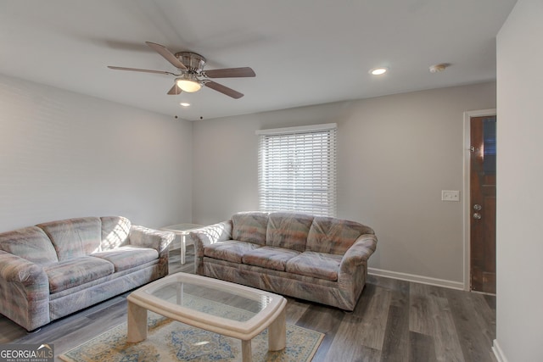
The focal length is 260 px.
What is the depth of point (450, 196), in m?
3.21
